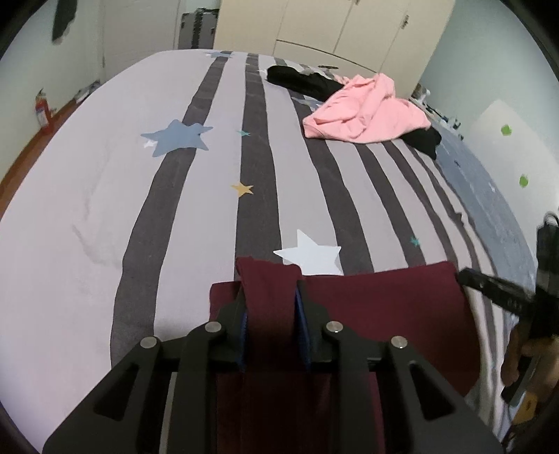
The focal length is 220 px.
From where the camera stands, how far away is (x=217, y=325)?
2.96 inches

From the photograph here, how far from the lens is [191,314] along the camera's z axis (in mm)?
147

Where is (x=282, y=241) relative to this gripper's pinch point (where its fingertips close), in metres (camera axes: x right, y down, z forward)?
(0.009, -0.023, 0.070)

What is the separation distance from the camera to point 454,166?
0.528 metres

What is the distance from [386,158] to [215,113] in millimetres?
325

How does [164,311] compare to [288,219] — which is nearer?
[164,311]

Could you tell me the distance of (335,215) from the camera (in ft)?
0.778

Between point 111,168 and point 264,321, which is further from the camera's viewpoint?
point 111,168

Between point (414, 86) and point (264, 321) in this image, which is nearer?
point (264, 321)

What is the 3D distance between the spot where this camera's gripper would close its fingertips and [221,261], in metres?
0.064

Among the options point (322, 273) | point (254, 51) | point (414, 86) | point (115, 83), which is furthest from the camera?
point (414, 86)

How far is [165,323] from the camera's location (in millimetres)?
138

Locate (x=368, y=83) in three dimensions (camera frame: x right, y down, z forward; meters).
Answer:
(0.257, -0.395, 0.444)

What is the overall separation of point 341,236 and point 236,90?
36.8 centimetres

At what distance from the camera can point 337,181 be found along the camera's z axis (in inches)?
10.84

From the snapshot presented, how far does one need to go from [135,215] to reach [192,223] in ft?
0.202

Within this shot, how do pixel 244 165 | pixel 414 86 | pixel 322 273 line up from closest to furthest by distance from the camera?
pixel 322 273 → pixel 244 165 → pixel 414 86

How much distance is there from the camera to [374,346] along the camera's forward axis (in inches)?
2.58

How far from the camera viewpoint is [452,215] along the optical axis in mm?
327

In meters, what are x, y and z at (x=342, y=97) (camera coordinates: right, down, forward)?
(0.160, -0.308, 0.419)

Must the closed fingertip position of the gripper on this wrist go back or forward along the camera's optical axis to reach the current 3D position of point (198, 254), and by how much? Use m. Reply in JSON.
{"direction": "forward", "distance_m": 0.045}

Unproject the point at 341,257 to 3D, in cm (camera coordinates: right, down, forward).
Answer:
(6.8, 2.8, 20.7)

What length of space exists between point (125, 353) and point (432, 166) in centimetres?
66.4

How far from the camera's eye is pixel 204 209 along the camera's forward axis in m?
0.202

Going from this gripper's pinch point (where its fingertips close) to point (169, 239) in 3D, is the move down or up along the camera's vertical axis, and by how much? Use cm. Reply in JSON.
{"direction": "up", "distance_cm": 2.6}

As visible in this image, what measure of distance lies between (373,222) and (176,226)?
22.3 centimetres

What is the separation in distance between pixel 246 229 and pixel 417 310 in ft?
0.611
